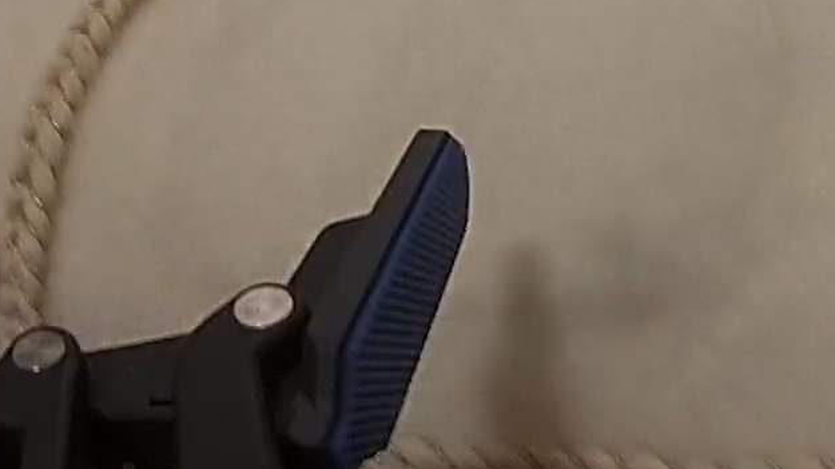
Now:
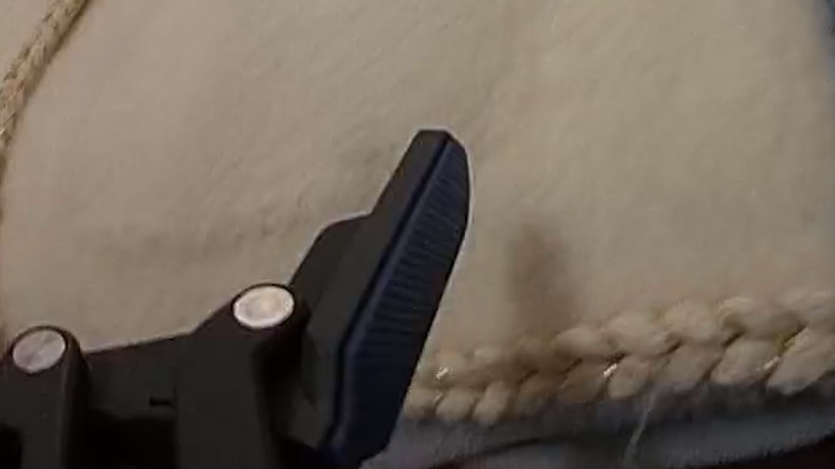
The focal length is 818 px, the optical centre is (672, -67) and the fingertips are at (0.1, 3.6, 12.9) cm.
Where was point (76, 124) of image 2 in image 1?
[174, 112]
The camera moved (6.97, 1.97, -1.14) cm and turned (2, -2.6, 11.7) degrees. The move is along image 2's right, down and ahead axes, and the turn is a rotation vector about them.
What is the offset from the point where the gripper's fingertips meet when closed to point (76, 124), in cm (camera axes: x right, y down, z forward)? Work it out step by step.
In image 1: (174, 112)
Lens distortion: too large to triangulate
Estimated depth ~ 18.8 cm
Right of the camera ~ -17.5 cm
Down from the camera ~ 5.6 cm
From the fingertips = (right, down, depth) - fingertips = (-17.5, 5.6, 18.8) - (0.1, 3.6, 12.9) = (-17.6, 2.0, 5.9) cm
Is that point where the fingertips would close? no
